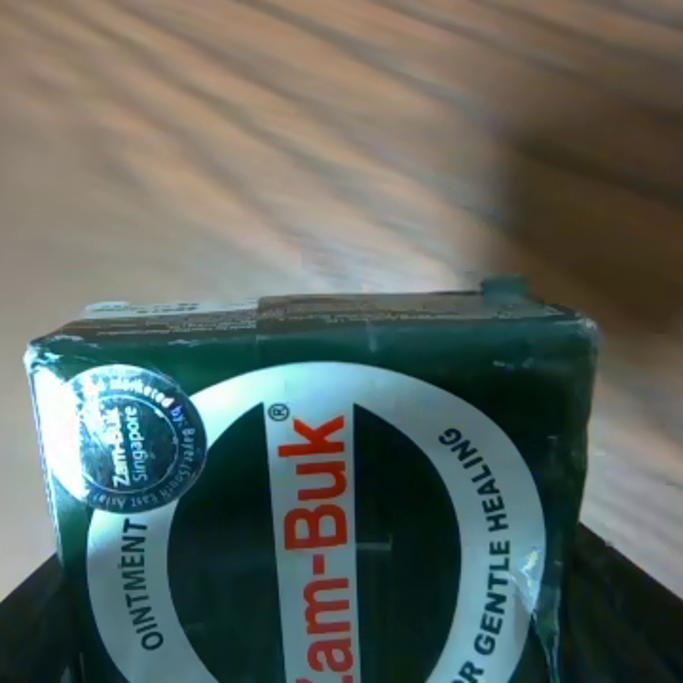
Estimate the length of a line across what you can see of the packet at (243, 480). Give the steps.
Real span ≈ 5.9 cm
Opposite edges: (46, 480), (583, 480)
Span in pixels = 583 − 46 = 537 px
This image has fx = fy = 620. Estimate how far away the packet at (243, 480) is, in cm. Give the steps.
Depth = focal length × real span ÷ span in pixels = 620 × 5.9 ÷ 537 = 6.8 cm
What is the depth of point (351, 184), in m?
0.158
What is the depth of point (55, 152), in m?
0.200
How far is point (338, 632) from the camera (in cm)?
7.1
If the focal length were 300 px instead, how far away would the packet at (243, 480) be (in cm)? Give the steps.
Depth = focal length × real span ÷ span in pixels = 300 × 5.9 ÷ 537 = 3.3 cm
